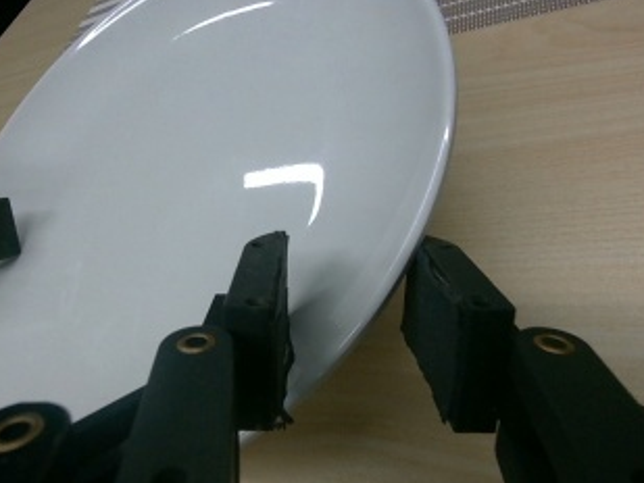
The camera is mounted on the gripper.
[INFO] the point at [240, 150] depth value (centimetres): 15.9
[INFO] camera depth of the point at [413, 123] (centimetres): 10.3
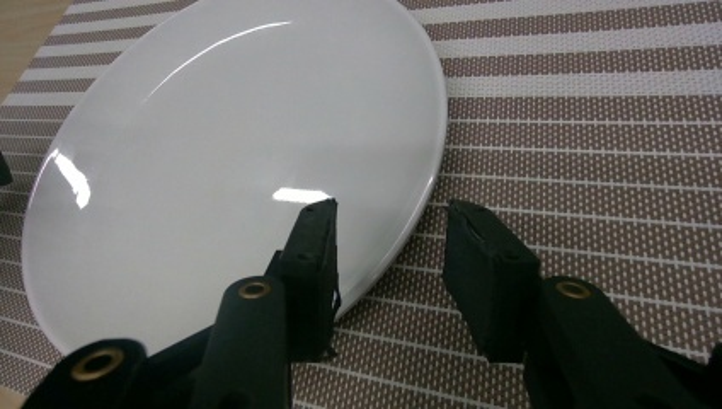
[INFO] the point at [189, 103] depth value (centimetres): 20.1
[INFO] camera depth of the point at [319, 384] (centimetres): 12.6
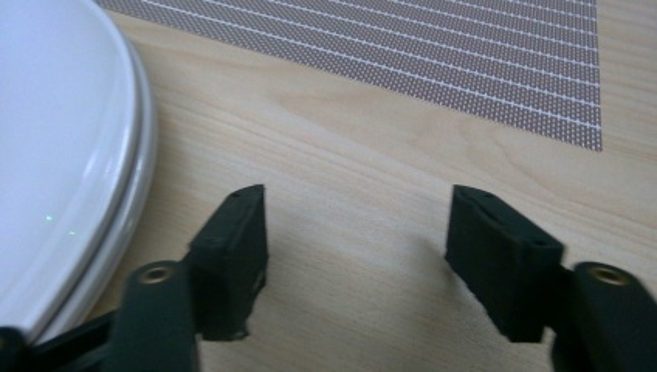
[INFO] the point at [155, 188] depth value (centimetres): 12.1
[INFO] camera depth of the point at [620, 231] (centimetres): 11.6
